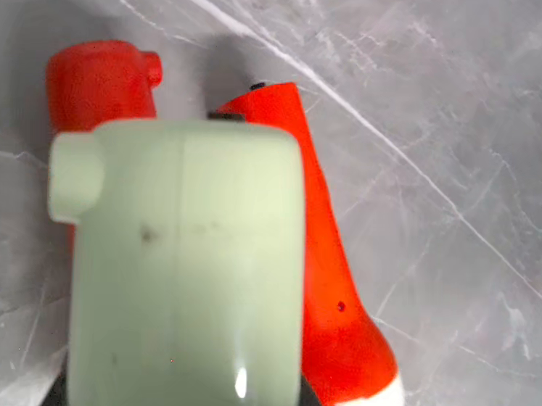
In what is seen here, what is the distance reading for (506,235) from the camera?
299 mm

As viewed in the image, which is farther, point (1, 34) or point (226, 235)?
point (1, 34)

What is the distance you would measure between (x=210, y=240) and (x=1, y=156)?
0.121 metres

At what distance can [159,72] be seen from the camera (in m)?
0.157

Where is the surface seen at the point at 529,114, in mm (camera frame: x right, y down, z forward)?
(151, -53, 317)

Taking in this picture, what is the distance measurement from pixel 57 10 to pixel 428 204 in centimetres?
19.8

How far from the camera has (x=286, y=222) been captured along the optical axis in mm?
77

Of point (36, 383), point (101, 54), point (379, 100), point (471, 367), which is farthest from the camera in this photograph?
point (471, 367)

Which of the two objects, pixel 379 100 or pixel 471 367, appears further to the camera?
pixel 471 367

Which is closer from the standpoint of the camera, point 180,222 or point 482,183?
point 180,222

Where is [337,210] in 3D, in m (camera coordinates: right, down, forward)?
(0.028, 0.002, 0.235)

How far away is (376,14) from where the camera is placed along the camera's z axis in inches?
9.98

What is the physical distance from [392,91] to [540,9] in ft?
0.485

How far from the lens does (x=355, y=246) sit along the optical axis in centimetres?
24.0

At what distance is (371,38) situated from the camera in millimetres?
251

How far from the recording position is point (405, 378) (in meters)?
0.254

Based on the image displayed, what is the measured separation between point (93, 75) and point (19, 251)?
2.51 inches

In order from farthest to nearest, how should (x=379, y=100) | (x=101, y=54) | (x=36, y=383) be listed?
(x=379, y=100)
(x=36, y=383)
(x=101, y=54)

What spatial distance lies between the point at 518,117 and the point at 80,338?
30.2cm

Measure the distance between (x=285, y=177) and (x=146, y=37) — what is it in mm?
133

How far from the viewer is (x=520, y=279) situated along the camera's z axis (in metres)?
0.303

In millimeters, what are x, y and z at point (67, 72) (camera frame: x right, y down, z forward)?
(-63, -37, 139)

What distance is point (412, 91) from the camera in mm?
265
